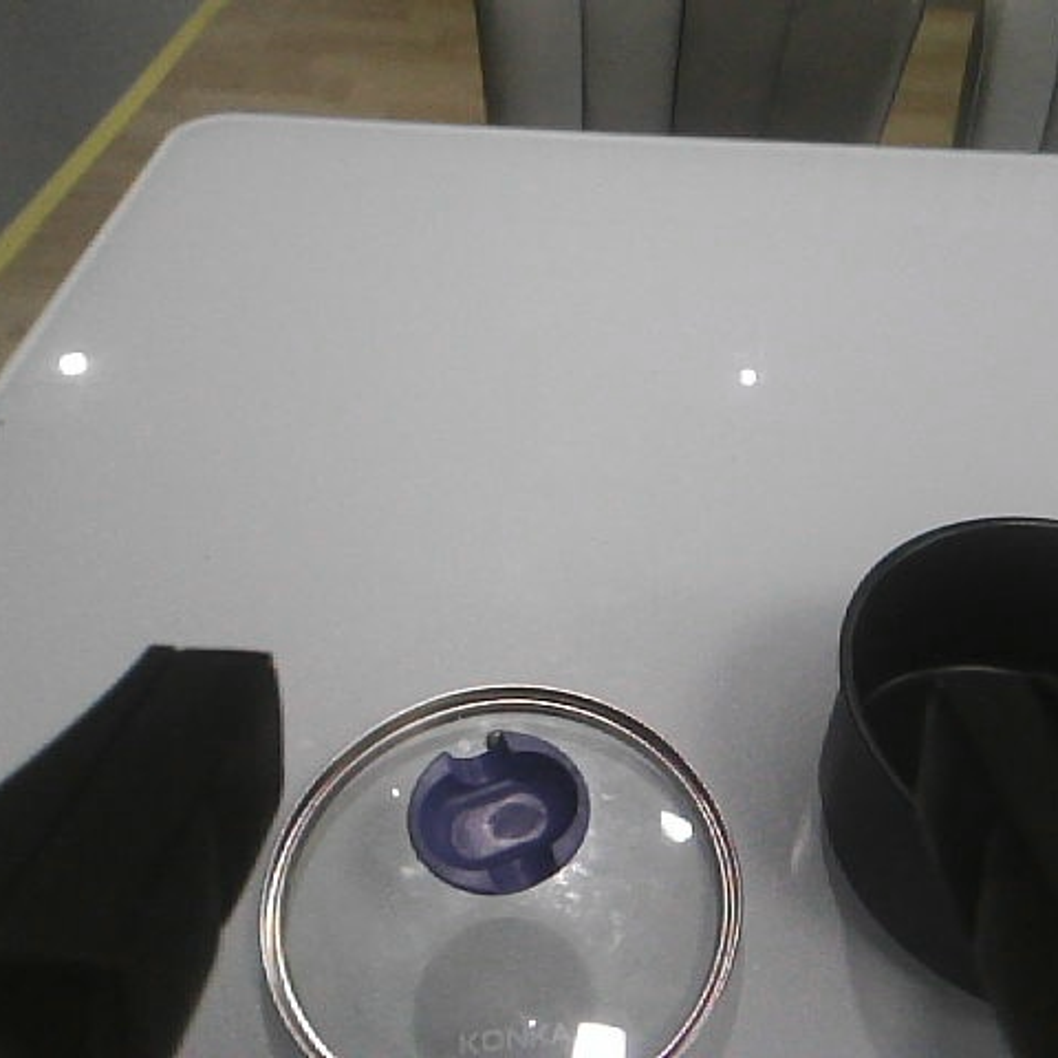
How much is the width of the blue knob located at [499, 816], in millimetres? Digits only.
59
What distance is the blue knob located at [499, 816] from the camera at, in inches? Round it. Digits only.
14
